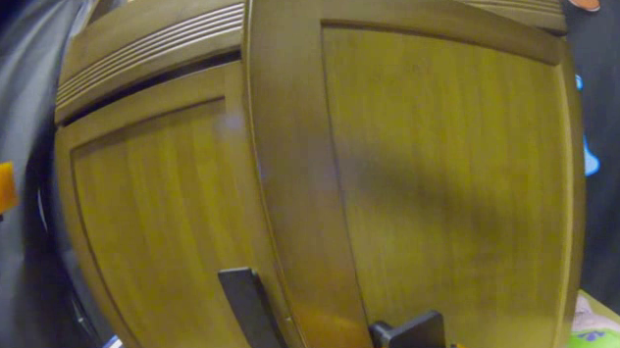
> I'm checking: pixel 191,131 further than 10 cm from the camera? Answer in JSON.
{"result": true}
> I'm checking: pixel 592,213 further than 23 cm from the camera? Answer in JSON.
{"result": true}
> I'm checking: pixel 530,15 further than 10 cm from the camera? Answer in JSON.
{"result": true}
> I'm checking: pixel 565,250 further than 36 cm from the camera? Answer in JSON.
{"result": false}
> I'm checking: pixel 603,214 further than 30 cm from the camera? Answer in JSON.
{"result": true}
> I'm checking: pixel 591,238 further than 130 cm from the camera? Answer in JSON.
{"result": false}
